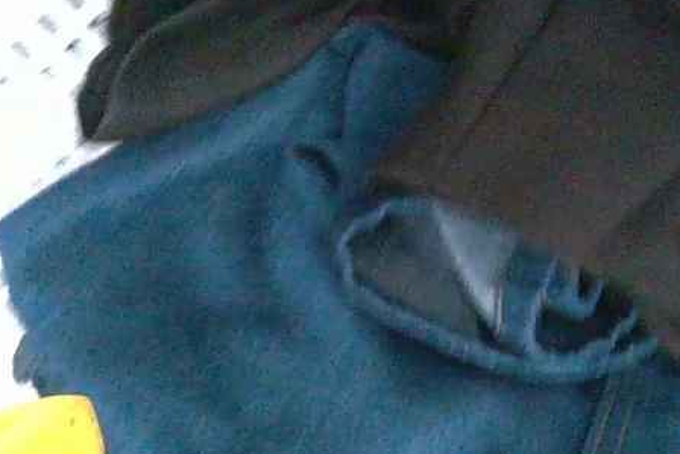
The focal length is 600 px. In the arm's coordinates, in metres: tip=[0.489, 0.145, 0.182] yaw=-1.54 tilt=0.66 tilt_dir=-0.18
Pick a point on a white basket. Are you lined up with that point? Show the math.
White basket: pixel (9, 37)
Spot straight below the gripper: (351, 382)
Offset right in the image ≈ -0.098 m
Offset up in the image ≈ 0.093 m
Image right, in the arm's axes = (cos(yaw), sin(yaw)) = (cos(-1.54), sin(-1.54)) = (0.031, -1.000)
Image up, in the arm's axes = (-sin(yaw), cos(yaw)) = (1.000, 0.031)
Move = offset right × image right + offset up × image up = -0.098 × (0.031, -1.000) + 0.093 × (1.000, 0.031) = (0.090, 0.101) m
New position = tip + move = (0.489, 0.145) + (0.090, 0.101) = (0.579, 0.246) m
Length of the move = √(0.090² + 0.101²) = 0.135 m
Lined up (within 0.02 m)? 0.135 ≥ 0.02, so no
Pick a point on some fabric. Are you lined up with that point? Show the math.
Fabric: pixel (299, 421)
Spot straight below the gripper: (351, 382)
Offset right in the image ≈ -0.014 m
Offset up in the image ≈ -0.011 m
Image right, in the arm's axes = (cos(yaw), sin(yaw)) = (cos(-1.54), sin(-1.54)) = (0.031, -1.000)
Image up, in the arm's axes = (-sin(yaw), cos(yaw)) = (1.000, 0.031)
Move = offset right × image right + offset up × image up = -0.014 × (0.031, -1.000) + (-0.011) × (1.000, 0.031) = (-0.011, 0.014) m
New position = tip + move = (0.489, 0.145) + (-0.011, 0.014) = (0.478, 0.159) m
Length of the move = √((-0.011)² + 0.014²) = 0.018 m
Lined up (within 0.02 m)? 0.018 < 0.02, so yes
